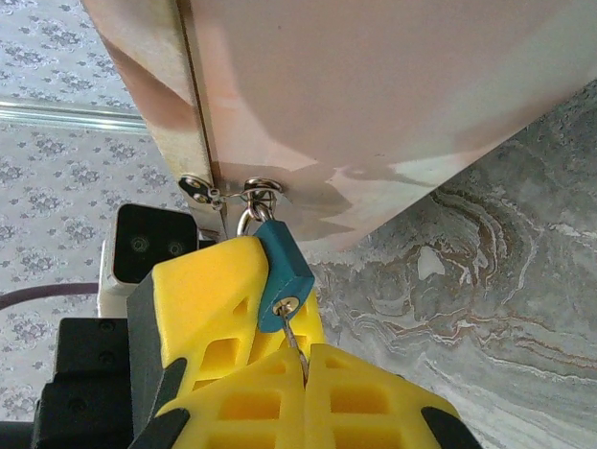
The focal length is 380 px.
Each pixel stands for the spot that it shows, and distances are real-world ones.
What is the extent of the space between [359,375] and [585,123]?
4.67 inches

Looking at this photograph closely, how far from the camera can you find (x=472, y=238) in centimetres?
17.2

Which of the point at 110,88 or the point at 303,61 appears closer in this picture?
the point at 303,61

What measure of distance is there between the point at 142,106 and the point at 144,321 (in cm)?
7.3

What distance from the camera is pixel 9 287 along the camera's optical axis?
0.641 meters

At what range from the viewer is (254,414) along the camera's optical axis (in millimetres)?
74

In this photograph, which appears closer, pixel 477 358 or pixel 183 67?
pixel 183 67

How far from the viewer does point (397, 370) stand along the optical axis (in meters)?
0.228

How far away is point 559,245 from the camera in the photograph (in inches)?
5.27

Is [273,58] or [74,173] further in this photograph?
[74,173]

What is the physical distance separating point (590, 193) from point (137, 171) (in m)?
0.783

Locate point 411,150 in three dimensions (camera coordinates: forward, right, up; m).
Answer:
(0.096, 0.029, 0.019)

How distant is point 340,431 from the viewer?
0.191ft

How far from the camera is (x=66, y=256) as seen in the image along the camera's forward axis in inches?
26.90

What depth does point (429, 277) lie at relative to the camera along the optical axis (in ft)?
0.660

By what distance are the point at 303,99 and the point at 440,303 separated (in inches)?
6.04

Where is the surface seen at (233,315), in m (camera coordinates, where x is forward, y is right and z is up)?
(0.104, -0.018, -0.025)
